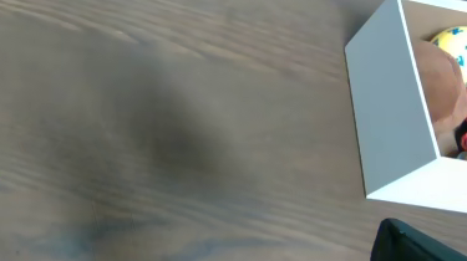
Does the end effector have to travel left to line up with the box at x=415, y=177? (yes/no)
no
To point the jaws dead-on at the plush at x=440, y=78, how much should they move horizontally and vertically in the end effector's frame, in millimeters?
Shift 247 millimeters to the right and 76 millimeters down.
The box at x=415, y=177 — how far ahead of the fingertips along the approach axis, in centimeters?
20.6 centimeters in the pointing direction.
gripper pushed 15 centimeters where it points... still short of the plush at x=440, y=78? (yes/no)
yes
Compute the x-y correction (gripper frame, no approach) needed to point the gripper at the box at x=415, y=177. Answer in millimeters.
In gripper coordinates, pointing the fingers straight at the box at x=415, y=177 calls for a shift of 204 millimeters to the right and 138 millimeters down.
